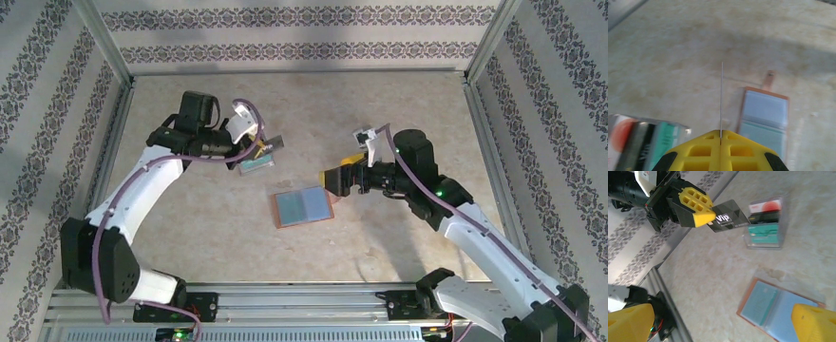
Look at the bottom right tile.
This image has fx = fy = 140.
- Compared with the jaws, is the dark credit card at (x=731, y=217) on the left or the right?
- Right.
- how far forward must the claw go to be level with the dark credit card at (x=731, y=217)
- 16.3 centimetres.
